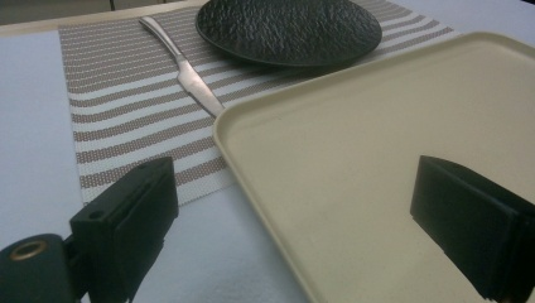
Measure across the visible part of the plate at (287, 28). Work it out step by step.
Physical size ≈ 19.7 cm
Edge pixels: (199, 33), (381, 33)
Apparent size = 381 − 199 = 182 px
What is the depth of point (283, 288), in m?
0.14
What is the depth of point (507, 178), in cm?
20.0
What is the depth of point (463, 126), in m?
0.24
